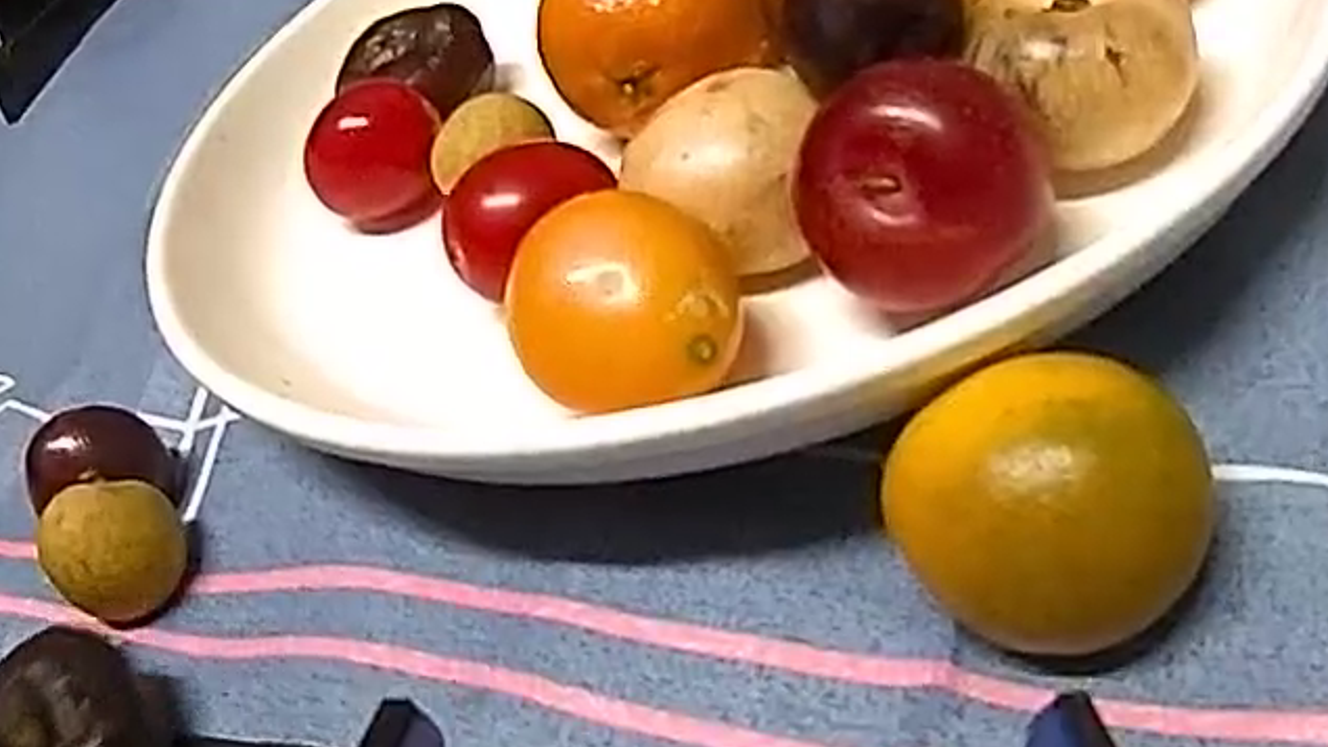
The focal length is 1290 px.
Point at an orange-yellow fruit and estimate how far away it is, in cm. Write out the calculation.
Position in the image: (1046, 503)
Edge pixels: (969, 372), (1144, 635)
Span in pixels = sqrt((1144 - 969)^2 + (635 - 372)^2) = 316 px
Physical span: about 3.9 cm
Depth = focal length * physical span / span in pixels = 1290 * 3.9 / 316 = 15.9 cm
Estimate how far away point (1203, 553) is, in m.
0.152
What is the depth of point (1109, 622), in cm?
15.0
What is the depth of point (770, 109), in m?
0.211
